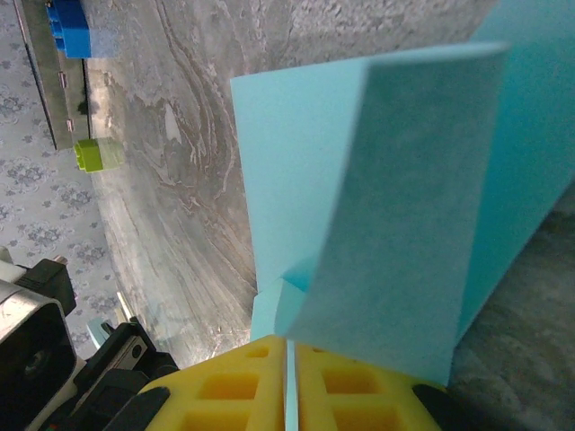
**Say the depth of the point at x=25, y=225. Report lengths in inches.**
23.8 inches

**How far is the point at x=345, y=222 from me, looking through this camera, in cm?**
6.4 centimetres

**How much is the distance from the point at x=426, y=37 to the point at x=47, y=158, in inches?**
27.7 inches

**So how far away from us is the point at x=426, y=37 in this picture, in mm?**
51 millimetres

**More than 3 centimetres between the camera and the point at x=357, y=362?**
Yep

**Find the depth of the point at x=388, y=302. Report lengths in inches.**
2.5 inches

